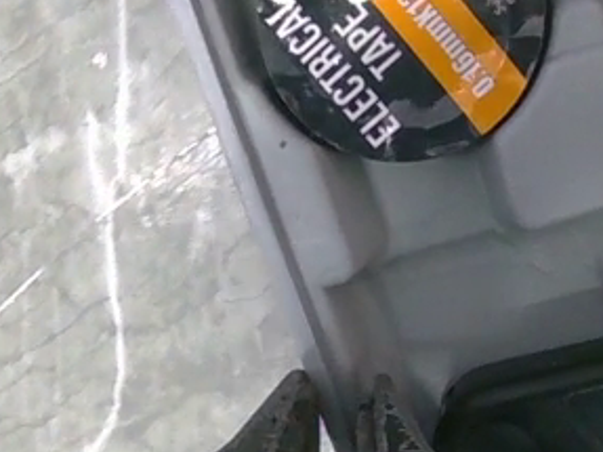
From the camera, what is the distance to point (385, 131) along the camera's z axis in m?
0.131

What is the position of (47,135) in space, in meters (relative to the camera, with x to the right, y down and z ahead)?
(-0.045, -0.016, 0.166)

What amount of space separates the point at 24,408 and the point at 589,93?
0.401ft

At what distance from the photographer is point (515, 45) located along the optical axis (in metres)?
0.126

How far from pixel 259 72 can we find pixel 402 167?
0.030 m

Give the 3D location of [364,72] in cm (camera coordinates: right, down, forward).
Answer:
(0.9, -2.1, 12.9)

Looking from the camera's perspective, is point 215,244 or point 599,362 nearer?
point 599,362

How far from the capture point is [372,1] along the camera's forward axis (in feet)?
0.414

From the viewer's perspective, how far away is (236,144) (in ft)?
0.451

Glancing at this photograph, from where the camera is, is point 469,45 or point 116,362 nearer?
point 469,45

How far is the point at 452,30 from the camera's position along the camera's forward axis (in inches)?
4.94

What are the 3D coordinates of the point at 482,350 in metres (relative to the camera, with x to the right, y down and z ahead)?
(0.032, 0.022, 0.159)

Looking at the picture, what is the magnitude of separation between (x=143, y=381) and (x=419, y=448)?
0.274 ft

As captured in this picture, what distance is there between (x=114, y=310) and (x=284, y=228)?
47mm

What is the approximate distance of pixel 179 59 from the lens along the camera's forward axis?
15.9 cm

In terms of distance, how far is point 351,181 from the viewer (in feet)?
0.484

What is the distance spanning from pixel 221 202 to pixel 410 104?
48 mm

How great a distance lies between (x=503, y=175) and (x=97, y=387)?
0.089m

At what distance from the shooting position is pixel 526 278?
6.05 inches

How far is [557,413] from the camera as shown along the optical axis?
0.475 ft

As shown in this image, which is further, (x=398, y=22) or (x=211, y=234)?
(x=211, y=234)
